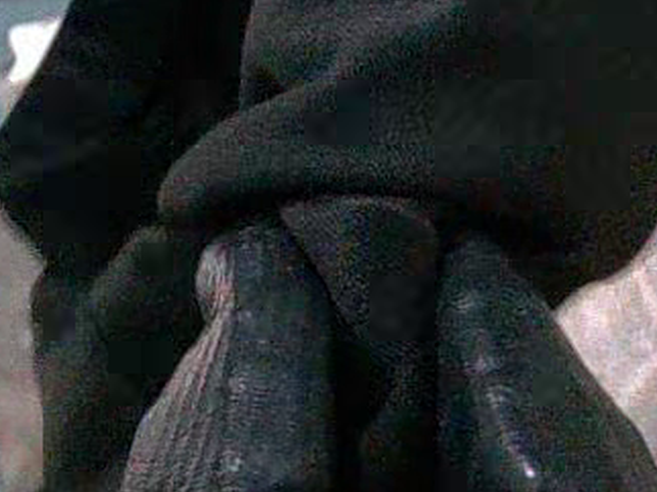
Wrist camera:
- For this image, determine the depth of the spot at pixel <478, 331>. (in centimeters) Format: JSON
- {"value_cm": 6.9}
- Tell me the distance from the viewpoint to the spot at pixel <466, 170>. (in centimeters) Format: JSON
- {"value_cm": 8.4}
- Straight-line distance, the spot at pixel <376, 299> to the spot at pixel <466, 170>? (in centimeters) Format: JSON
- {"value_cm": 1.8}
